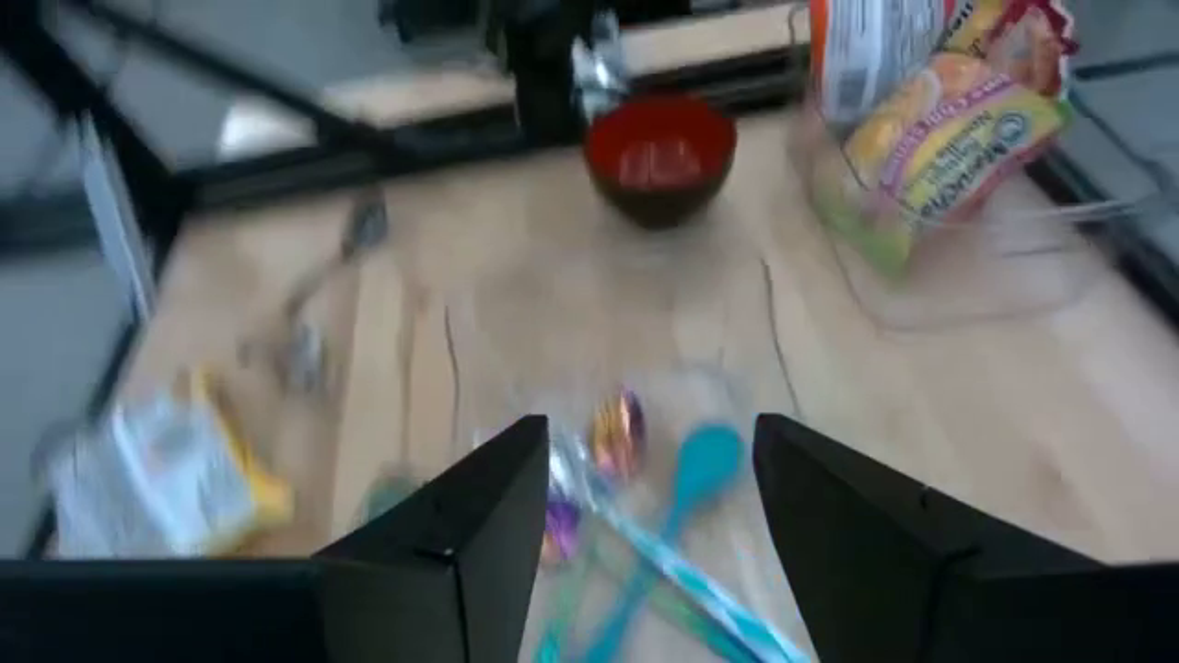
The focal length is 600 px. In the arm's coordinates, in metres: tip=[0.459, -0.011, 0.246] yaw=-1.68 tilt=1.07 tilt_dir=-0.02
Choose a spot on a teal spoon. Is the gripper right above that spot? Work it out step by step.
Teal spoon: pixel (710, 452)
Where the gripper would land: below the image
Offset right in the image ≈ 0.024 m
Offset up in the image ≈ 0.114 m
Image right, in the arm's axes = (cos(yaw), sin(yaw)) = (cos(-1.68), sin(-1.68)) = (-0.109, -0.994)
Image up, in the arm's axes = (-sin(yaw), cos(yaw)) = (0.994, -0.109)
Move = offset right * image right + offset up * image up = 0.024 * (-0.109, -0.994) + 0.114 * (0.994, -0.109) = (0.111, -0.036) m
New position = tip + move = (0.459, -0.011) + (0.111, -0.036) = (0.570, -0.047) m
Length of the move = sqrt(0.111^2 + (-0.036)^2) = 0.117 m
Lined up (within 0.02 m)? 0.117 >= 0.02, so no
